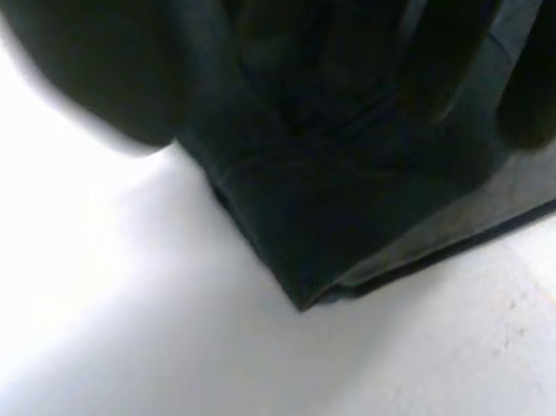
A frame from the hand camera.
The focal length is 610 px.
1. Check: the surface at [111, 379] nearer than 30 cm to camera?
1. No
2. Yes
2
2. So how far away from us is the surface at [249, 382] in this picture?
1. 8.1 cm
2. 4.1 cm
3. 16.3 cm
3
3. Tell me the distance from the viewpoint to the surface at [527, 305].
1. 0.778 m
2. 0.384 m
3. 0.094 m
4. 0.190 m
4
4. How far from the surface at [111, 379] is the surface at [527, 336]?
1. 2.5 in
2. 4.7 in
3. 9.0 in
2
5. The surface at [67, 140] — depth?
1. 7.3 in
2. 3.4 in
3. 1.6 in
1
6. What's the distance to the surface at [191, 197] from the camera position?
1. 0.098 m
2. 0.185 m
2
